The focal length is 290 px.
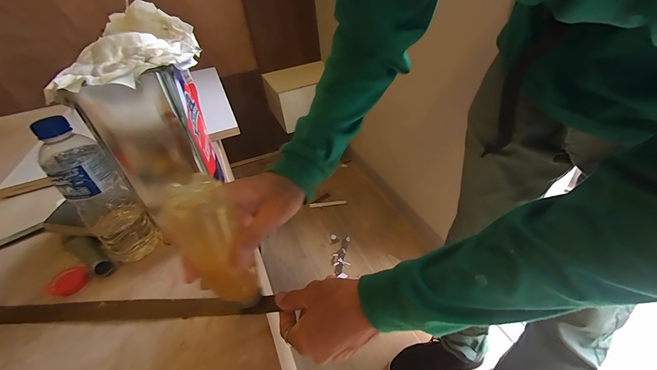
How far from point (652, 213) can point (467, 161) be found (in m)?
0.38

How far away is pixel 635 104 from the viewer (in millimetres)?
311

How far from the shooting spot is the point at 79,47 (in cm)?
141.7

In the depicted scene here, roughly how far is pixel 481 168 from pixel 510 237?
0.32 meters

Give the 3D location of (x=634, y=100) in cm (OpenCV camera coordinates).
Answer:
(32.8, -9.1, 31.0)

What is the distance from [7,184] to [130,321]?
0.52m

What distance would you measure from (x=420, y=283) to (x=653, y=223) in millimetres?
141

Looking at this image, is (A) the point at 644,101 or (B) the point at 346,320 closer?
(B) the point at 346,320

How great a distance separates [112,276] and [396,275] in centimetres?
39.3

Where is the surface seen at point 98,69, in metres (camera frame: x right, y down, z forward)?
(-0.248, -0.124, 0.312)

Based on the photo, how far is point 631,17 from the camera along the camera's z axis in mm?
192

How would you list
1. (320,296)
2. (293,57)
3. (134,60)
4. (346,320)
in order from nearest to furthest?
(346,320) < (320,296) < (134,60) < (293,57)

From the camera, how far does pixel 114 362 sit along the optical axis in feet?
1.01

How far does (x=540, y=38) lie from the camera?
0.36 meters

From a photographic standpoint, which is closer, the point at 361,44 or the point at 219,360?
the point at 219,360

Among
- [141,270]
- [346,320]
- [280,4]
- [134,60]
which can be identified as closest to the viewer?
[346,320]

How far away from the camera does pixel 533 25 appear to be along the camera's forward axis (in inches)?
14.43

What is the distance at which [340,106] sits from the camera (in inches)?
14.00

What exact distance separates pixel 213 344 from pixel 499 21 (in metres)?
0.76

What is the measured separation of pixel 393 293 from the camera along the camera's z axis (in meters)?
0.23

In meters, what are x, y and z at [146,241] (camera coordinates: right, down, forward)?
(-0.268, 0.083, 0.425)

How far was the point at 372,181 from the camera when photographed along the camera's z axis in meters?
1.37

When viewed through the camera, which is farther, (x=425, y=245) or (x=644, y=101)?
(x=425, y=245)
